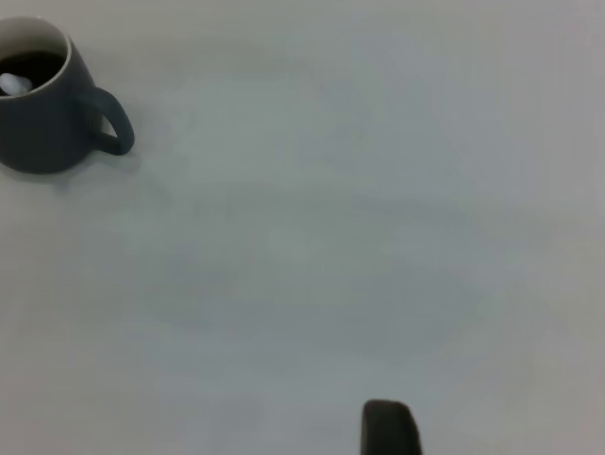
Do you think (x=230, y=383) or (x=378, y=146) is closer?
(x=230, y=383)

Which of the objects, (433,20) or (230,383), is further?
(433,20)

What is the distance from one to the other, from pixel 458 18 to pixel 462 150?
0.483ft

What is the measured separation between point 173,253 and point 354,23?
0.277 m

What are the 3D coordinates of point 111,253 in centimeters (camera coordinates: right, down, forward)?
(-13.9, 1.9, 52.5)

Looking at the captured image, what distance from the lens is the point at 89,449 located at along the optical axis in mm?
449

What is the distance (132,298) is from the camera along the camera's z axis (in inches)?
19.94

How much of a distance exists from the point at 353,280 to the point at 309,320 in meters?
0.045

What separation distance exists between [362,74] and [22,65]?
27.4cm

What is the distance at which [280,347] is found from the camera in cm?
49.2

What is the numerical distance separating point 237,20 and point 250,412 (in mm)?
358

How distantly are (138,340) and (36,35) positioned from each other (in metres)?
0.235

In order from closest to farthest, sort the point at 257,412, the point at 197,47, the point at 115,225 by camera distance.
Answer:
the point at 257,412 < the point at 115,225 < the point at 197,47

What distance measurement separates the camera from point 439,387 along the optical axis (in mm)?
483

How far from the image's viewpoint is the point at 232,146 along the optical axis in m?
0.582

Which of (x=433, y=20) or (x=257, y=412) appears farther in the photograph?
(x=433, y=20)

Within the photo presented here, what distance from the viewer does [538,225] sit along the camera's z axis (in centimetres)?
55.4

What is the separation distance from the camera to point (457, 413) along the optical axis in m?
0.474

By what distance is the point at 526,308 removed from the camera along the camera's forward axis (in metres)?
0.517

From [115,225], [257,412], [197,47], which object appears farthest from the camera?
[197,47]

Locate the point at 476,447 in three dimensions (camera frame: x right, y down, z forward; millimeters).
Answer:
(109, 139, 463)

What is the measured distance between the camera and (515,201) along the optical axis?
0.565 meters

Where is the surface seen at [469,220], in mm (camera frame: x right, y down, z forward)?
(125, -5, 554)
